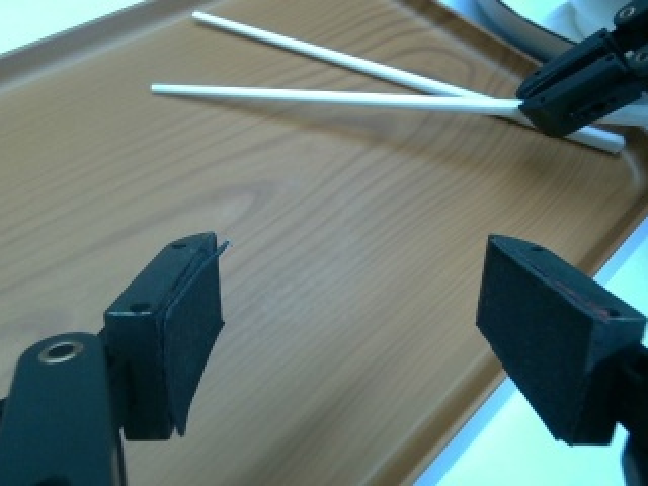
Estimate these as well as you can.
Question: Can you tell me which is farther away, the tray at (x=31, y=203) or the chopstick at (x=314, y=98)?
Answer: I'd go with the chopstick.

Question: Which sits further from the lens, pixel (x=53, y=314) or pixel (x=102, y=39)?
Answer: I'd go with pixel (x=102, y=39).

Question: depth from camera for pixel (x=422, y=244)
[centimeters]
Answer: Somewhere near 19.0 centimetres.

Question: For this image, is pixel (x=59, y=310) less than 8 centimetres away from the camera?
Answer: no

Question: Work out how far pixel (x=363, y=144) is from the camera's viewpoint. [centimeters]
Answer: Pixel (x=363, y=144) sits about 21.7 centimetres away.

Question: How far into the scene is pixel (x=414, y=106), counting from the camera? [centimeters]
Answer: Maybe 22.4 centimetres.

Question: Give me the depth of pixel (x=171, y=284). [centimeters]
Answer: About 7.6 centimetres from the camera.

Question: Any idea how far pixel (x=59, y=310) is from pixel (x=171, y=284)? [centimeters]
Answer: Approximately 11.2 centimetres.

